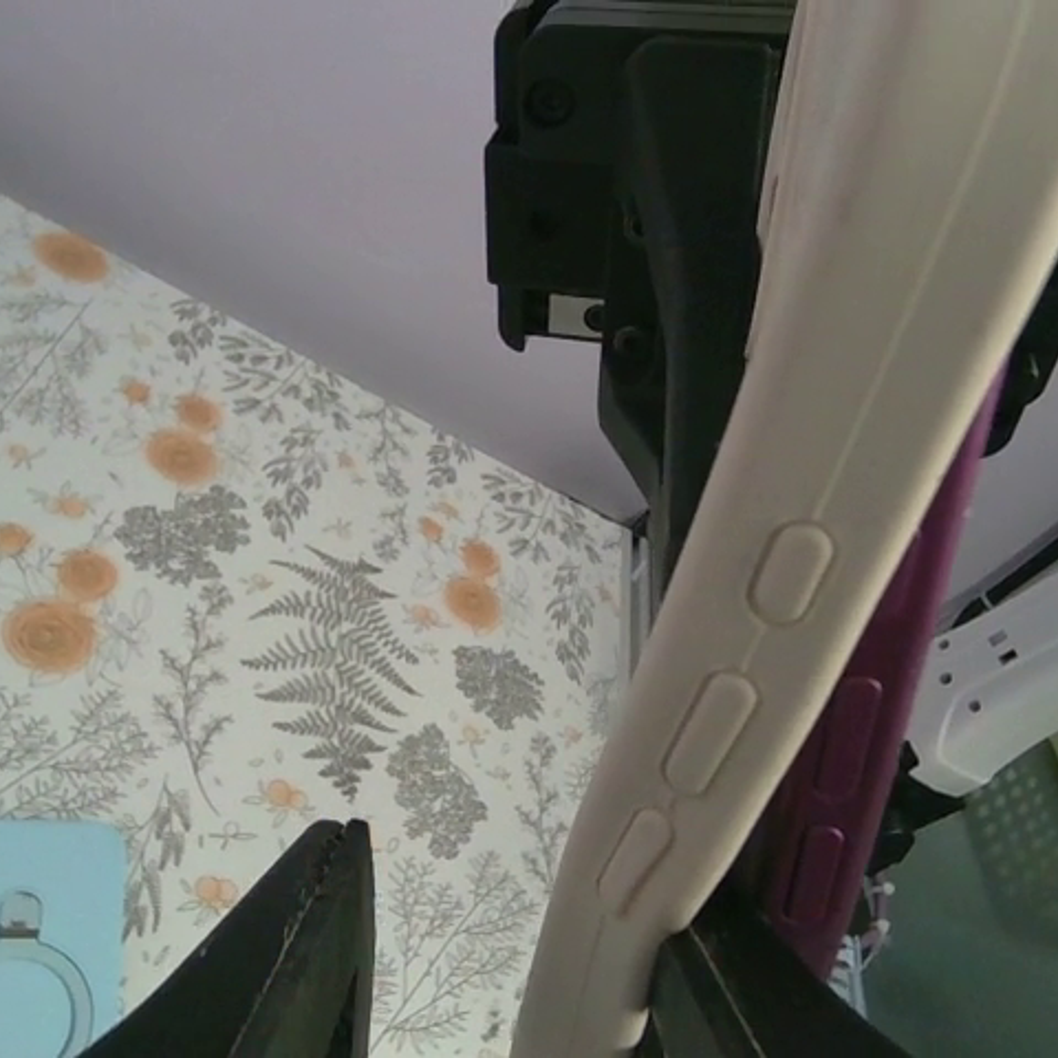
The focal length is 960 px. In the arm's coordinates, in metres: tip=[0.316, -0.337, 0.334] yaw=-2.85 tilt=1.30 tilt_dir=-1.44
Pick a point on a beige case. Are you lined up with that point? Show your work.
Beige case: pixel (946, 98)
Spot straight below the gripper: (498, 871)
Gap right in the picture ≈ -0.016 m (measured parallel to the ground, though from here the point appears right of the landing spot)
Gap up in the picture ≈ 0.003 m
Picture right, in the arm's axes = (cos(yaw), sin(yaw)) = (cos(-2.85), sin(-2.85)) = (-0.958, -0.287)
Picture up, in the arm's axes = (-sin(yaw), cos(yaw)) = (0.287, -0.958)
Move = gap right × picture right + gap up × picture up = -0.016 × (-0.958, -0.287) + 0.003 × (0.287, -0.958) = (0.016, 0.002) m
New position = tip + move = (0.316, -0.337) + (0.016, 0.002) = (0.332, -0.335) m
Distance to move = √(0.016² + 0.002²) = 0.016 m
Lined up (within 0.02 m)? 0.016 < 0.02, so yes
